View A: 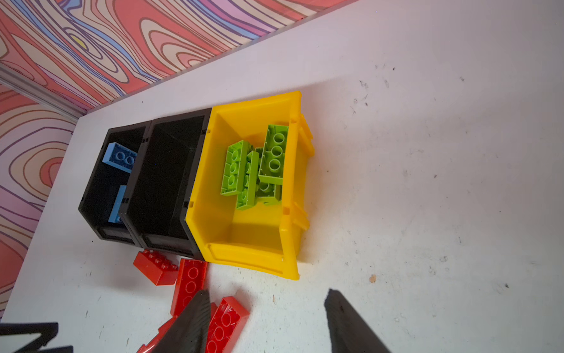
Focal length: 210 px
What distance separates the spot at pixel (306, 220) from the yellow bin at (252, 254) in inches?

2.8

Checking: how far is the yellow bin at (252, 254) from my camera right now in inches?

9.1

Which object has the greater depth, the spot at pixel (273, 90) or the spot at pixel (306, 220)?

spot at pixel (273, 90)

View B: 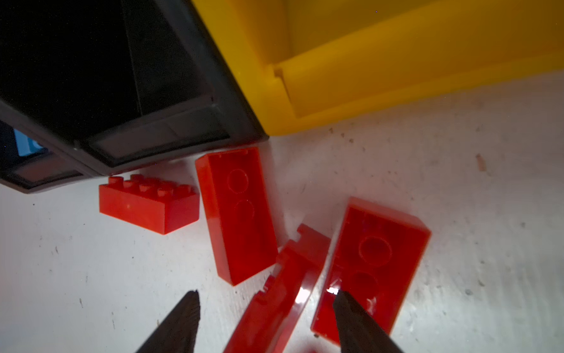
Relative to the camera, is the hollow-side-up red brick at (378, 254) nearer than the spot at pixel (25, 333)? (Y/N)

Y

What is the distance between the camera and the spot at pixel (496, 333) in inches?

4.1

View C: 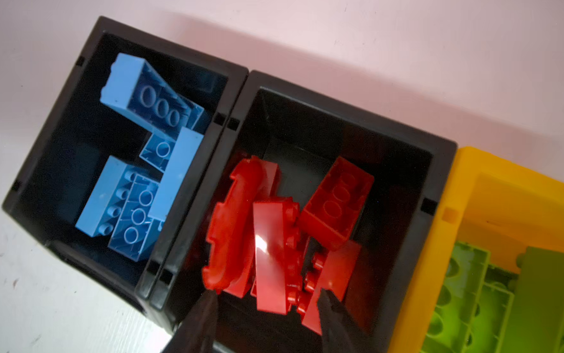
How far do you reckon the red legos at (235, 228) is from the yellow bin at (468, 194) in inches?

4.9

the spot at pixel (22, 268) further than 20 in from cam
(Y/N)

N

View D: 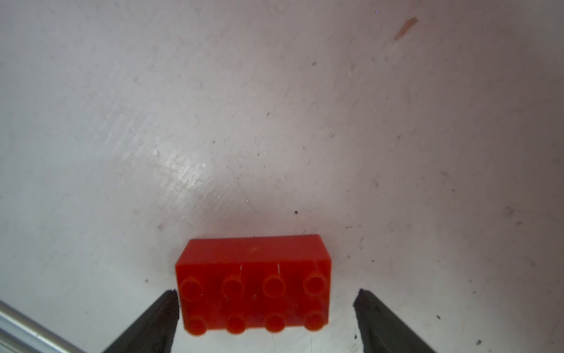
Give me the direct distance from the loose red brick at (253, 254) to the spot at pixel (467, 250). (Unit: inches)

4.3

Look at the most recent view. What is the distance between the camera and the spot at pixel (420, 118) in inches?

3.9

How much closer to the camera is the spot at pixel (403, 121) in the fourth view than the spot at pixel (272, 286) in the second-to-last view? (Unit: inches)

1.6

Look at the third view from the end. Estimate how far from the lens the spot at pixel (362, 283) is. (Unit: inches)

4.1

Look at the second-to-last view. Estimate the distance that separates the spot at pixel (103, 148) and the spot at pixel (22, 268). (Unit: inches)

5.9

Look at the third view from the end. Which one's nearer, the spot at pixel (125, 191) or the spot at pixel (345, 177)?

spot at pixel (345, 177)

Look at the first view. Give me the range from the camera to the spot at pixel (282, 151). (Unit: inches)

9.9

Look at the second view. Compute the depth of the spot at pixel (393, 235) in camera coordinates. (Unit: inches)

3.8

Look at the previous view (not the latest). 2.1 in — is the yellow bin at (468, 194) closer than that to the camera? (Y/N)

N

